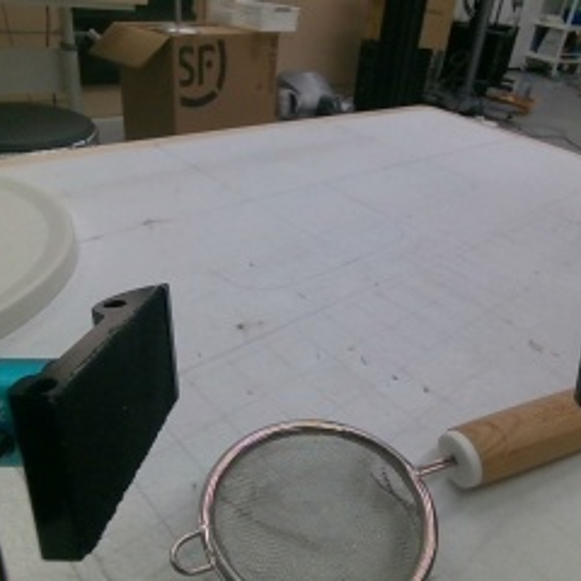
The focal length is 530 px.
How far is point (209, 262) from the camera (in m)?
0.296
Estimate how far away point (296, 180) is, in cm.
41.7
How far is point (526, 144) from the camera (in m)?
0.612
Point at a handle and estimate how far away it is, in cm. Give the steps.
Pixel: (536, 432)
Opposite edges: (510, 408), (530, 467)
Size in the image = √((530 - 510)² + (467 - 408)²) = 62 px
Actual size ≈ 2.2 cm
Depth = focal length × actual size / size in the image = 530 × 2.2 / 62 = 18.8 cm
